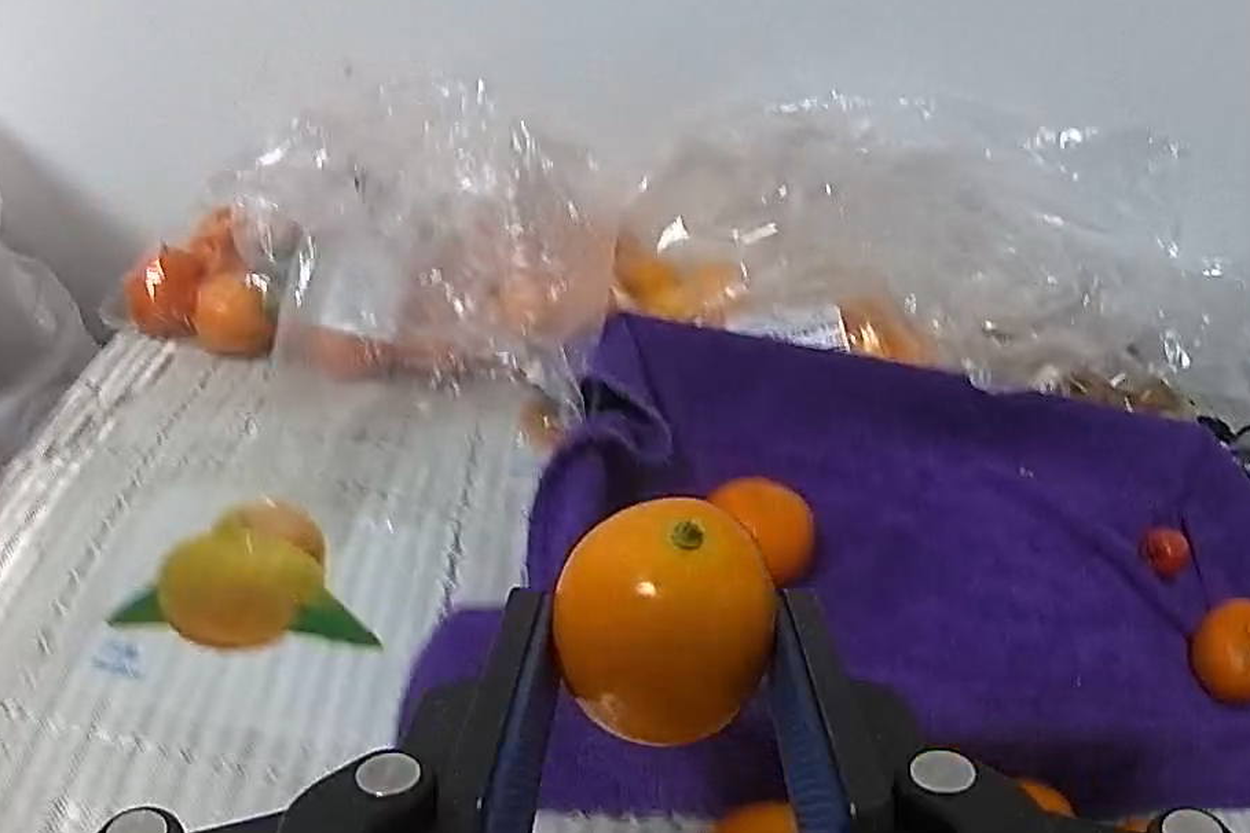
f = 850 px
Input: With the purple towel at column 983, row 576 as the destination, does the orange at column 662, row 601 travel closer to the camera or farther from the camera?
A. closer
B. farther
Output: B.
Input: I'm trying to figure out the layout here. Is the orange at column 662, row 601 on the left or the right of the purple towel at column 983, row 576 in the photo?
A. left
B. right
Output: A.
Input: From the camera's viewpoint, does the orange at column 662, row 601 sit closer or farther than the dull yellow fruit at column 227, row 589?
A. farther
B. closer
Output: B.
